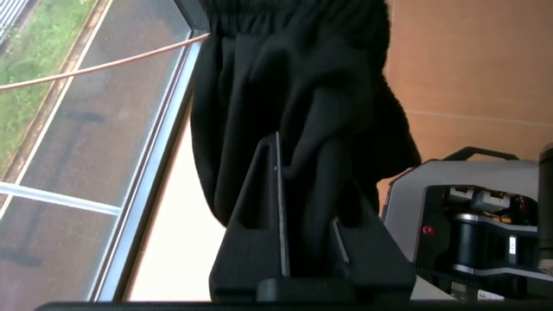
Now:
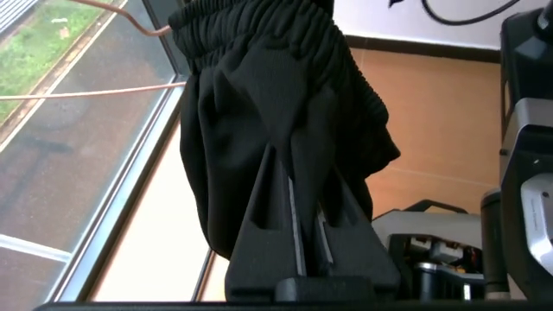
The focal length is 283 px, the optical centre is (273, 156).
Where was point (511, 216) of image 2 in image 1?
out of view
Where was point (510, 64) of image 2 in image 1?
out of view
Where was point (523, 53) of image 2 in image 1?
out of view
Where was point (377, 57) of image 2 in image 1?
out of view
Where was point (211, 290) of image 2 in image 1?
hidden
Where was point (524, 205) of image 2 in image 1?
out of view
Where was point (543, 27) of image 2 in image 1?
out of view
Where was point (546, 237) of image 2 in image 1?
out of view
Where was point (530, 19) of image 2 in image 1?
out of view
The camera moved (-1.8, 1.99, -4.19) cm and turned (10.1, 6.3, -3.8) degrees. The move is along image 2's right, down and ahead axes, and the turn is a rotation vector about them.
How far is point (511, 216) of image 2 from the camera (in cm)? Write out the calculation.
In image 1: out of view, so can't triangulate
Depth ~ 40.8 cm
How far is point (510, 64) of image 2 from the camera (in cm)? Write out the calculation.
In image 1: out of view, so can't triangulate
Depth ~ 49.2 cm
